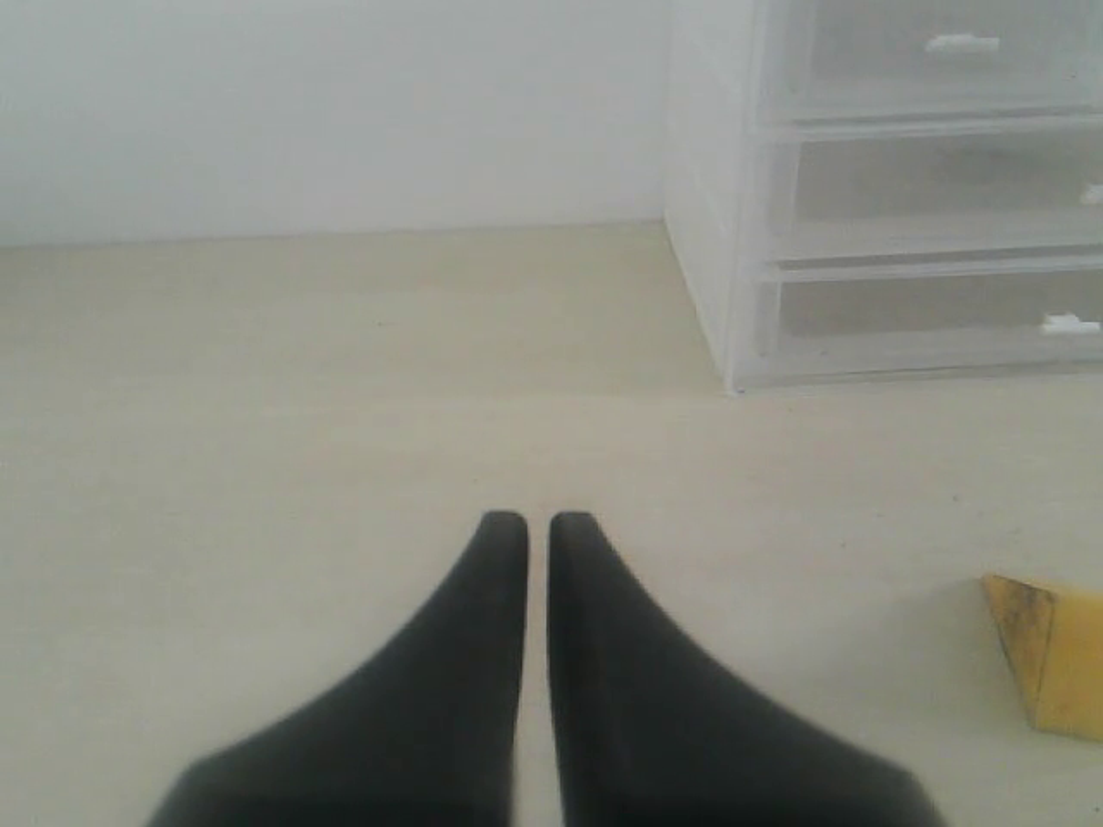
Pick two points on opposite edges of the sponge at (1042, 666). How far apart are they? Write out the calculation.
Actual size ≈ 5.1 cm
Edges: (1042, 584), (1042, 729)
Size in the image = 729 - 584 = 145 px
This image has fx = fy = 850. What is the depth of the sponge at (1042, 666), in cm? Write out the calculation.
Depth = focal length * actual size / size in the image = 850 * 5.1 / 145 = 29.9 cm
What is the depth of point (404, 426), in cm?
47.4
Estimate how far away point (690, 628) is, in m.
0.348
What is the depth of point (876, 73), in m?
0.400
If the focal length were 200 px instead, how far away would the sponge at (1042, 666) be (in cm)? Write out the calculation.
Depth = focal length * actual size / size in the image = 200 * 5.1 / 145 = 7.0 cm
